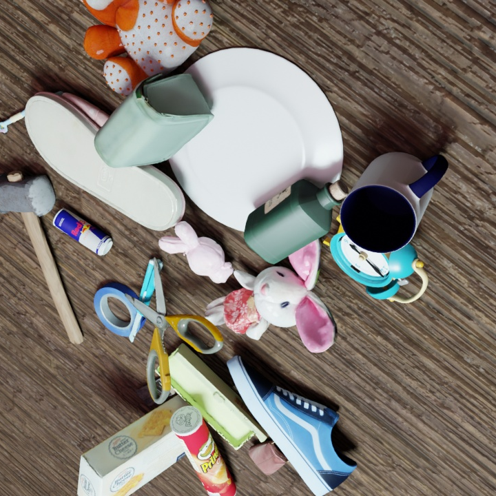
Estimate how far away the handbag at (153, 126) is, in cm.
76.4
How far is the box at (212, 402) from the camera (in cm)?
99.0
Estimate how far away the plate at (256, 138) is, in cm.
78.5
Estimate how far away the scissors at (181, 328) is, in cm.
92.7
